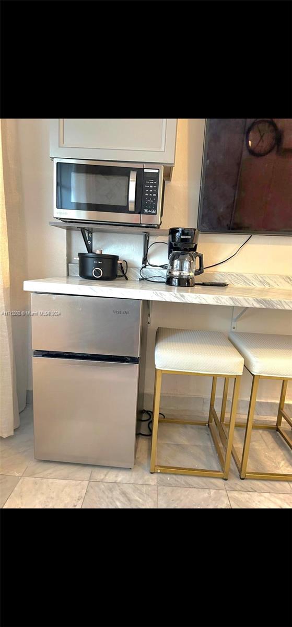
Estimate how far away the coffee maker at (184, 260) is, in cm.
138.2
